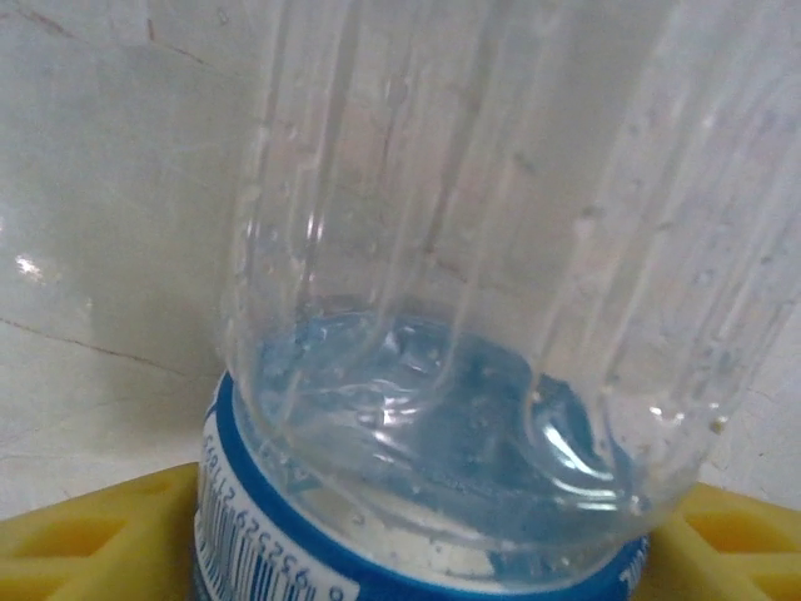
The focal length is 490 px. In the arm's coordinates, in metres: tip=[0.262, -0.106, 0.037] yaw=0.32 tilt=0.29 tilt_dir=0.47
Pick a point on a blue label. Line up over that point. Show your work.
Blue label: at (426, 377)
Going straight down, the gripper lands at: (370, 423)
Offset right in the image ≈ 0.007 m
Offset up in the image ≈ 0.022 m
Image right, in the arm's axes = (cos(yaw), sin(yaw)) = (cos(0.32), sin(0.32)) = (0.949, 0.315)
Image up, in the arm's axes = (-sin(yaw), cos(yaw)) = (-0.315, 0.949)
Move = offset right · image right + offset up · image up = 0.007 · (0.949, 0.315) + 0.022 · (-0.315, 0.949) = (0.000, 0.023) m
New position = tip + move = (0.262, -0.106) + (0.000, 0.023) = (0.262, -0.083) m
Length of the move = √(0.000² + 0.023²) = 0.023 m
Lined up to begin with (within 0.02 m)? 0.023 ≥ 0.02, so no
